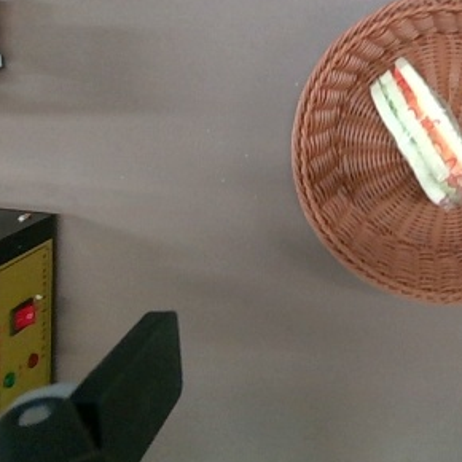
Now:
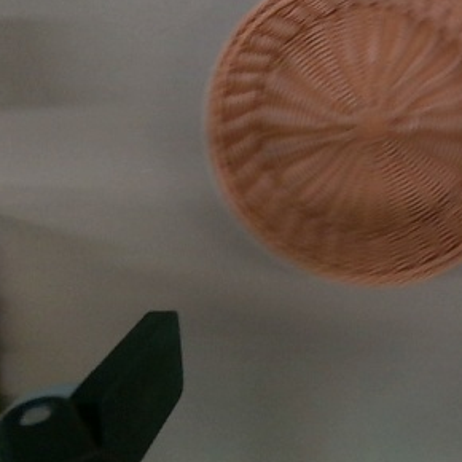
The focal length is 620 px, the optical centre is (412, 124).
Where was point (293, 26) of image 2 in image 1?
[381, 48]
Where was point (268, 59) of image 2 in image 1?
[355, 79]
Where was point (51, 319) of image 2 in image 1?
[116, 322]
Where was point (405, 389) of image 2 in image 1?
[460, 410]
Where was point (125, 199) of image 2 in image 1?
[200, 207]
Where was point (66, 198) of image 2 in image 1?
[142, 203]
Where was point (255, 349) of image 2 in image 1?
[315, 362]
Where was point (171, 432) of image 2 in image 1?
[224, 442]
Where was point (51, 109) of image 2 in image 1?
[137, 115]
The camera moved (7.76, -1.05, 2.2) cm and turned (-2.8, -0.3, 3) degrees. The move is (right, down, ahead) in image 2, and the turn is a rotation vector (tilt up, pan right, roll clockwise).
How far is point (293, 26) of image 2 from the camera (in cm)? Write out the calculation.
Same point in image 1: (381, 48)
Lens distortion: small
With the camera's turn undone = (381, 48) rotated by (2.8, 0.3, -3) degrees = (379, 19)
Parallax in x = 379 - 293 = 86 px
Pixels from centre = 379 - 412 = -33 px
Depth = (focal length · move right - pixels from centre · move ahead) / parallax = (620 · 7.76 - (-33) · 2.2) / 86 = (4811.2 - (-72.6)) / 86 = 4883.8 / 86 = 56.8 cm
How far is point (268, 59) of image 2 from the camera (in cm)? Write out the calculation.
Same point in image 1: (355, 79)
Lens distortion: small
With the camera's turn undone = (355, 79) rotated by (2.8, 0.3, -3) degrees = (355, 51)
Parallax in x = 355 - 268 = 87 px
Pixels from centre = 355 - 412 = -57 px
Depth = (focal length · move right - pixels from centre · move ahead) / parallax = (620 · 7.76 - (-57) · 2.2) / 87 = (4811.2 - (-125.4)) / 87 = 4936.6 / 87 = 56.7 cm
